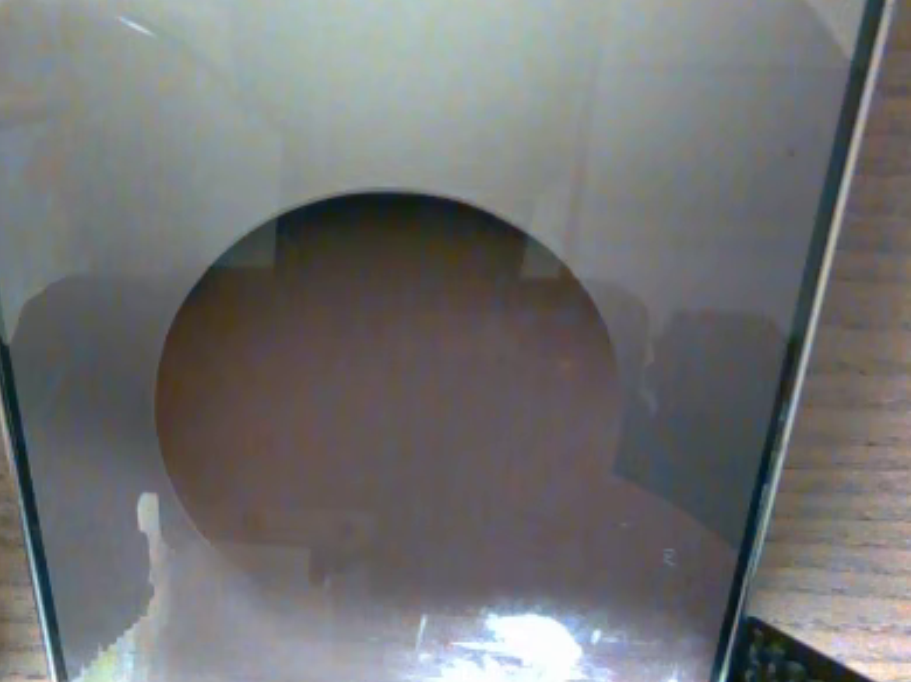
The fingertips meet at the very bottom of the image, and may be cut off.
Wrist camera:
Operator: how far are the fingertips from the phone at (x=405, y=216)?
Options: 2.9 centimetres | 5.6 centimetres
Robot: 5.6 centimetres
